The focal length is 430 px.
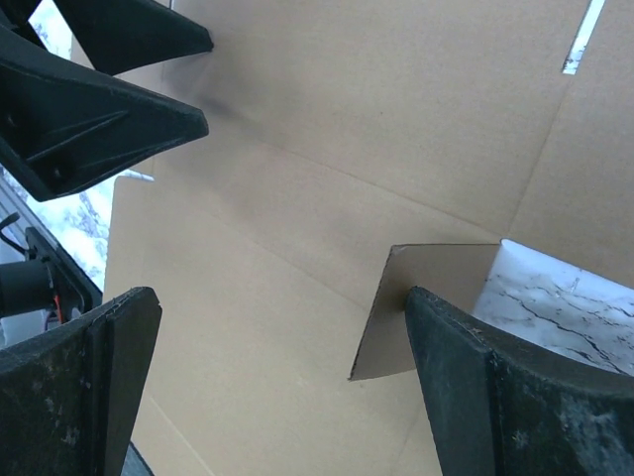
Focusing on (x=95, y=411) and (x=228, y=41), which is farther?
(x=228, y=41)

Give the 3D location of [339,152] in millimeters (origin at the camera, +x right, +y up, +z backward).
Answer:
(11, 42, -214)

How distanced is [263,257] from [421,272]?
13.0 centimetres

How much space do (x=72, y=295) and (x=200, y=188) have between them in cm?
28.2

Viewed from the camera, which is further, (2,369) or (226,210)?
(226,210)

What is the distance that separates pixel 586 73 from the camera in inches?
5.74

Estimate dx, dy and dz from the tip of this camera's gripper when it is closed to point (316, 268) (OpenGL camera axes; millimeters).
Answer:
(12, 4, -85)

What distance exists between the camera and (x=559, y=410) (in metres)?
0.063

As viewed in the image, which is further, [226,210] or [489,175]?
[226,210]

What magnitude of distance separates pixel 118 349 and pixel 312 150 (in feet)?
0.478

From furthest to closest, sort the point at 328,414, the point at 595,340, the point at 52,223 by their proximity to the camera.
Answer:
the point at 52,223
the point at 328,414
the point at 595,340

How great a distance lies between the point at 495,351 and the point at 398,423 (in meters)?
0.141

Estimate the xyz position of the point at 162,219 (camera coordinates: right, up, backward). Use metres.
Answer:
(-0.121, 0.014, -0.331)

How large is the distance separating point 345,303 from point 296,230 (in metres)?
0.049

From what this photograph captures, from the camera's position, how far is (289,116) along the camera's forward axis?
0.233 metres

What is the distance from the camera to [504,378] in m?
0.080

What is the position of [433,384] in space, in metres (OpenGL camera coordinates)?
(0.032, -0.040, -0.120)

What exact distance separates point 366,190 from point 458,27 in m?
0.077

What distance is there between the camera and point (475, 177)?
173 millimetres

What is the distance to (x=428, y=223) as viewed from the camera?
0.189 meters

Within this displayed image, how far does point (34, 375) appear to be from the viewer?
76 millimetres

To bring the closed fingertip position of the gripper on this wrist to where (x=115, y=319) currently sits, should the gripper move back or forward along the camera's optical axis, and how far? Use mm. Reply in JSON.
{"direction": "back", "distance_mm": 38}

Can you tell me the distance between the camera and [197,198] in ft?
0.976

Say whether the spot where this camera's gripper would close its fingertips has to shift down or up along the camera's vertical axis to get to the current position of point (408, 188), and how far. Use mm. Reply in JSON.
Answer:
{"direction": "up", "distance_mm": 42}

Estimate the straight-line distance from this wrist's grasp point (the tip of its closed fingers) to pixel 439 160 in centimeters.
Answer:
8.9

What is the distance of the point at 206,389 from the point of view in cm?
31.7

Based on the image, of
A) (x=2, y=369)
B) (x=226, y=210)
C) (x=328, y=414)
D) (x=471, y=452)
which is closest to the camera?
(x=2, y=369)
